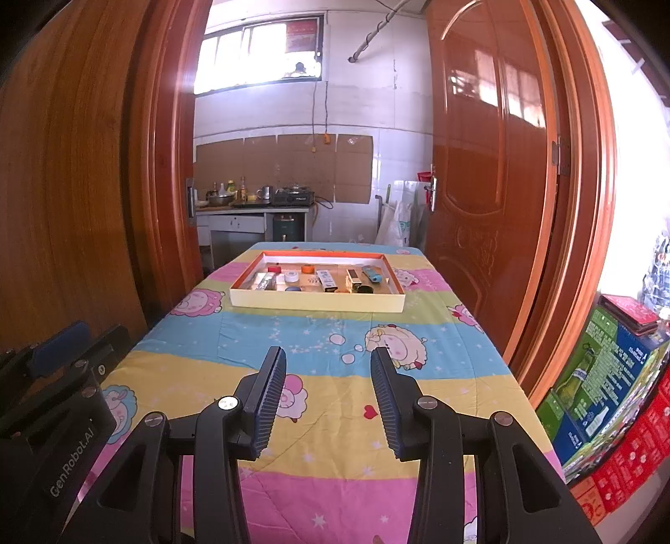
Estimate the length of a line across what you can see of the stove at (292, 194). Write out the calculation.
Real size ~ 30.7 cm
Opposite edges: (273, 194), (314, 196)
Size in the image = sqrt((314 - 273)**2 + (196 - 194)**2) = 41 px
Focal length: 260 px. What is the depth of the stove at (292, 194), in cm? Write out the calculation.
Depth = focal length * real size / size in the image = 260 * 30.7 / 41 = 194.7 cm
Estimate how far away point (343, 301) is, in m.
0.420
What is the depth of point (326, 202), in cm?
228.8
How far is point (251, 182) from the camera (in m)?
2.266
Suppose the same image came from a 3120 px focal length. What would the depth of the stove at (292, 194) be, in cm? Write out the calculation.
Depth = focal length * real size / size in the image = 3120 * 30.7 / 41 = 2336.2 cm
